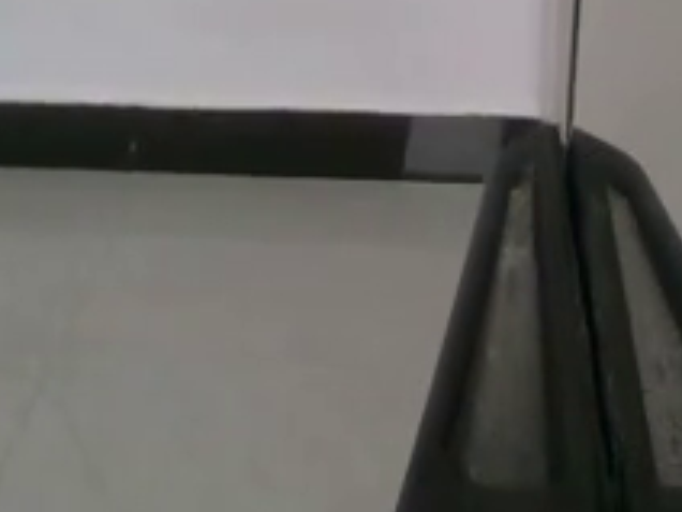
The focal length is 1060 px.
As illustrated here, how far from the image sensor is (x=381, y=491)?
80.5 cm

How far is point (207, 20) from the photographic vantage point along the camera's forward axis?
0.988m

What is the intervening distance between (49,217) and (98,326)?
0.158 meters

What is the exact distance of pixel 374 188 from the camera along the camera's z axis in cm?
104.2

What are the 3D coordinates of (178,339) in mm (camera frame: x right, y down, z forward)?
(-137, 71, 930)

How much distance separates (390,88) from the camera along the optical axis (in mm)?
1004

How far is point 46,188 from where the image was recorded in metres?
1.085

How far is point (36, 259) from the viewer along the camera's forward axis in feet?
3.333

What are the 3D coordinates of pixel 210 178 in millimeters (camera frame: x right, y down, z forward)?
(-128, -78, 1070)

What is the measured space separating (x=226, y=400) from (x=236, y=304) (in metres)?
0.105

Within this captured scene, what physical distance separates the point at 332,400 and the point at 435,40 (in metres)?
0.344

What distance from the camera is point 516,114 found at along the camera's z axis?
0.995 m

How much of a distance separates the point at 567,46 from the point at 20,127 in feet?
2.113

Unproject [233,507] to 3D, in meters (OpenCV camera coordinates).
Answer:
(-0.079, 0.186, 0.807)

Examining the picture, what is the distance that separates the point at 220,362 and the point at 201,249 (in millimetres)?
138

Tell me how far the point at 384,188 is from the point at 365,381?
23.4cm

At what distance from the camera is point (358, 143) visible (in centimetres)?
104.0

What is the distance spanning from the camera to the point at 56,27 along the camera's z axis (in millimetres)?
1017
